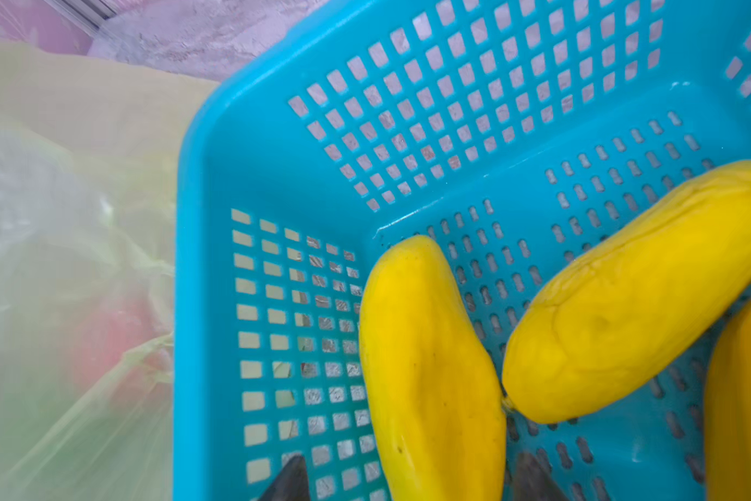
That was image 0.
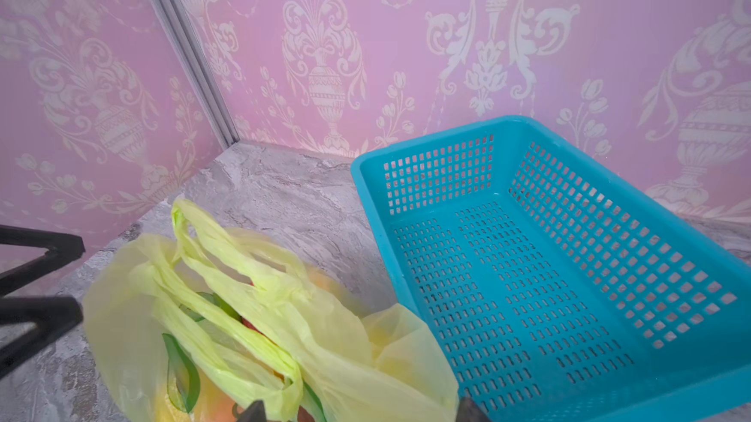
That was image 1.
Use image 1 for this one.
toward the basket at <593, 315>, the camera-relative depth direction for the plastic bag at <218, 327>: farther
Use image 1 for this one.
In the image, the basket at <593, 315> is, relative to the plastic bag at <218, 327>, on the right.
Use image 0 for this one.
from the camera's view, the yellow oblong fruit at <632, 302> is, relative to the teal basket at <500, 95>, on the right.
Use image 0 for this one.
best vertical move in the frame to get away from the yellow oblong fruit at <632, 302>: down
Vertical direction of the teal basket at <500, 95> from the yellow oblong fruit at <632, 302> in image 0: up
